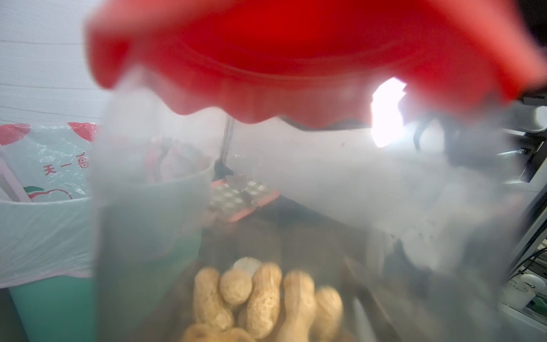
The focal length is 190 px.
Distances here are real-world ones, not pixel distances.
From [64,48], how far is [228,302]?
0.596m

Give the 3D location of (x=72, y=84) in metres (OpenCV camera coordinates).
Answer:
(-0.442, -0.168, 0.426)

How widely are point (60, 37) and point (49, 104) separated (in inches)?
5.15

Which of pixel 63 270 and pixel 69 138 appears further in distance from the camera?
pixel 69 138

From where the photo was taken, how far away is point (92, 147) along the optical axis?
267 millimetres

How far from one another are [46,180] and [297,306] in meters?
0.330

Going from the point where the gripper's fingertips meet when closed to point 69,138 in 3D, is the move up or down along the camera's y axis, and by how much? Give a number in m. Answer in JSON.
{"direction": "up", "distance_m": 0.083}

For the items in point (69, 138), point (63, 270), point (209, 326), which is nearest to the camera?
point (209, 326)

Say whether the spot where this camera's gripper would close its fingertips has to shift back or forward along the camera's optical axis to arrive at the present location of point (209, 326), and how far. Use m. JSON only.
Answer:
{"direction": "back", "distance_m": 0.036}

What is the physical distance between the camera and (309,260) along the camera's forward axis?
0.440ft

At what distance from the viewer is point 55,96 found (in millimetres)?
411

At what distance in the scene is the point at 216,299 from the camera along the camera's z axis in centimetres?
7.6

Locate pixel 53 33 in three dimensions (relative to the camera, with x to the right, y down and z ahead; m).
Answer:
(-0.431, -0.245, 0.379)

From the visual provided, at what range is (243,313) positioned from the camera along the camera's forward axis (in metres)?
0.069

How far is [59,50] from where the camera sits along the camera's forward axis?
392mm

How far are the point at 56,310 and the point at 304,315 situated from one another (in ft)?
0.791

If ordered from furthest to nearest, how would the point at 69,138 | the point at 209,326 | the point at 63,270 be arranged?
the point at 69,138 → the point at 63,270 → the point at 209,326

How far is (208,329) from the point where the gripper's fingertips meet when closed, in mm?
40

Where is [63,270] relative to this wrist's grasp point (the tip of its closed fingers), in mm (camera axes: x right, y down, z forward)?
(-171, 31, 62)

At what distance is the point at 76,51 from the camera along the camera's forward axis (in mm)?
414

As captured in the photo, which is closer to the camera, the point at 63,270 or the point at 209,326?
the point at 209,326

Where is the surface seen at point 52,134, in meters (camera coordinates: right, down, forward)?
(-0.270, -0.035, 0.236)

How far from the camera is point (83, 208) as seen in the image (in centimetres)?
15.3

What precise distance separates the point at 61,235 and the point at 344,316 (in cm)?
21.2

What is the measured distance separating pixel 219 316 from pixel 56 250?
0.179m

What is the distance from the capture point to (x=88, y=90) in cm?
45.3
